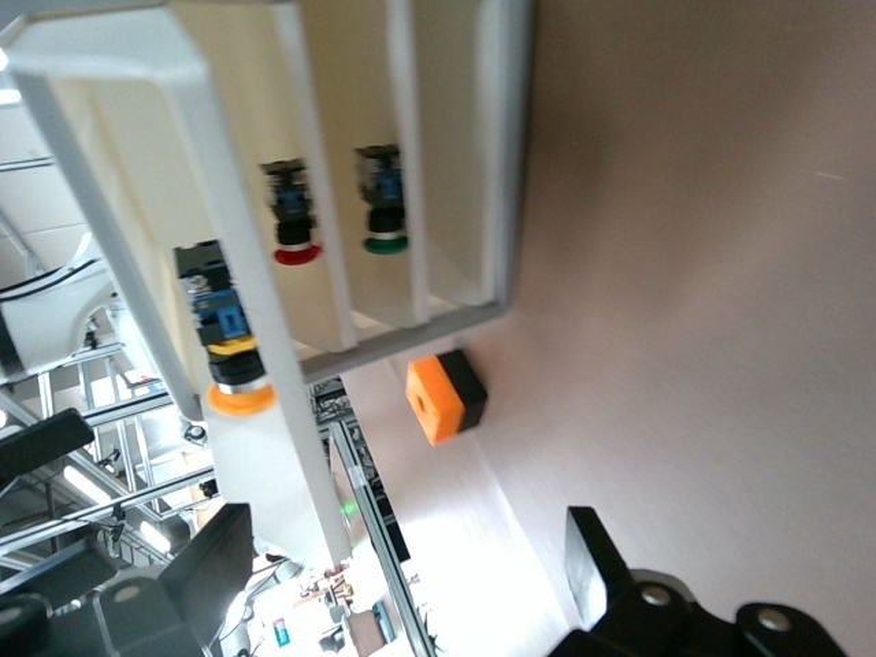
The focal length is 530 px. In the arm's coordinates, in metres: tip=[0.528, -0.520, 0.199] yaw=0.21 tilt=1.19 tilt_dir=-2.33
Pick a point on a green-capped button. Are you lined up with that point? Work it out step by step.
Green-capped button: at (381, 208)
Where the gripper would land, going straight down: (828, 346)
Gap right in the picture: about -0.273 m
Gap up in the picture: about -0.015 m (as if seen from straight overhead; perspective puts the point's pixel above the landing spot)
Picture right, in the arm's axes = (cos(yaw), sin(yaw)) = (cos(0.21), sin(0.21)) = (0.978, 0.208)
Picture up, in the arm's axes = (-sin(yaw), cos(yaw)) = (-0.208, 0.978)
Move = gap right * picture right + gap up * picture up = -0.273 * (0.978, 0.208) + (-0.015) * (-0.208, 0.978) = (-0.264, -0.071) m
New position = tip + move = (0.528, -0.520) + (-0.264, -0.071) = (0.264, -0.591) m
Distance to move = sqrt((-0.264)^2 + (-0.071)^2) = 0.273 m
Lined up (within 0.02 m)? 0.273 >= 0.02, so no
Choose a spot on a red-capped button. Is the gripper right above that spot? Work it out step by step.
Red-capped button: at (289, 226)
Where the gripper would land, going straight down: (828, 346)
Gap right in the picture: about -0.314 m
Gap up in the picture: about -0.032 m (as if seen from straight overhead; perspective puts the point's pixel above the landing spot)
Picture right, in the arm's axes = (cos(yaw), sin(yaw)) = (cos(0.21), sin(0.21)) = (0.978, 0.208)
Picture up, in the arm's axes = (-sin(yaw), cos(yaw)) = (-0.208, 0.978)
Move = gap right * picture right + gap up * picture up = -0.314 * (0.978, 0.208) + (-0.032) * (-0.208, 0.978) = (-0.300, -0.097) m
New position = tip + move = (0.528, -0.520) + (-0.300, -0.097) = (0.228, -0.617) m
Distance to move = sqrt((-0.300)^2 + (-0.097)^2) = 0.315 m
Lined up (within 0.02 m)? 0.315 >= 0.02, so no
